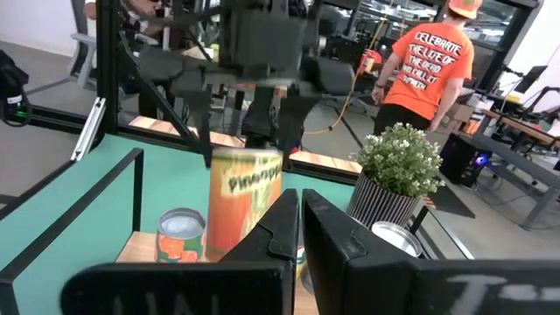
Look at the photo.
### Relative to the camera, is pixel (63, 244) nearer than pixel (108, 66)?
Yep

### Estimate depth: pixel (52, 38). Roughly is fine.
Approximately 3630 mm

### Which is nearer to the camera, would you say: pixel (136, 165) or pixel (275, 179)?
Pixel (275, 179)

